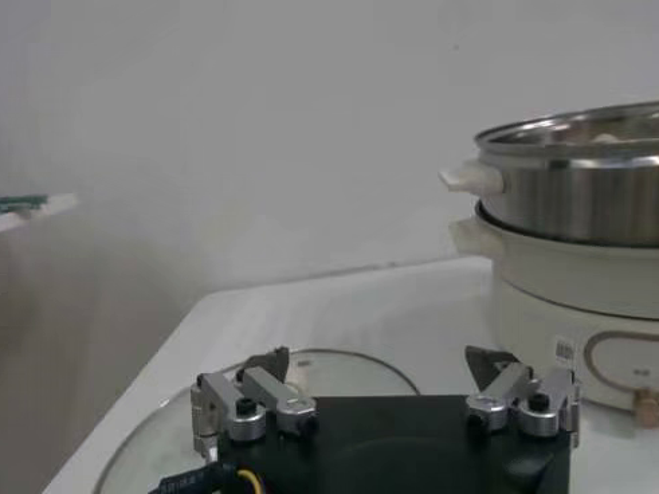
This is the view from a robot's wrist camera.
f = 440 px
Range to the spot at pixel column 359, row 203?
It's roughly 70.2 centimetres from the lens.
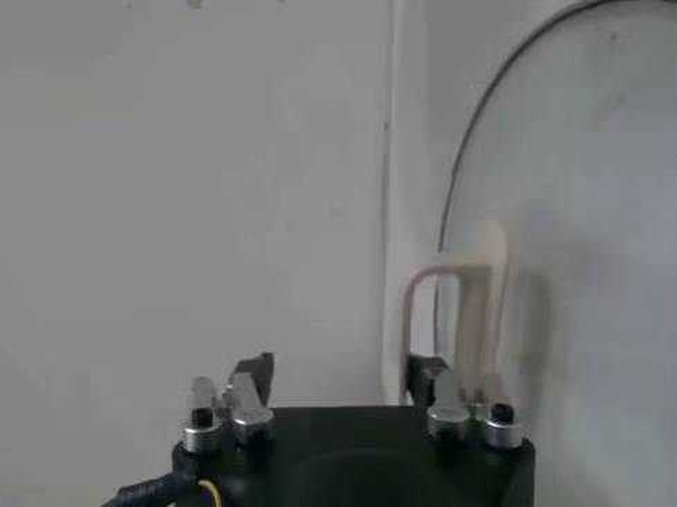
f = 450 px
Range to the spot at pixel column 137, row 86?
It's roughly 53.3 centimetres from the lens.
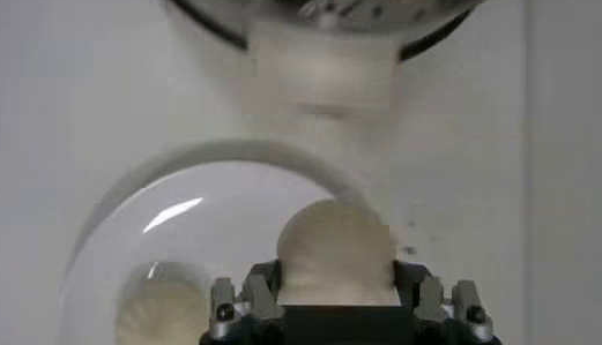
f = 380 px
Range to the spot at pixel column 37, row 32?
It's roughly 41.1 centimetres from the lens.
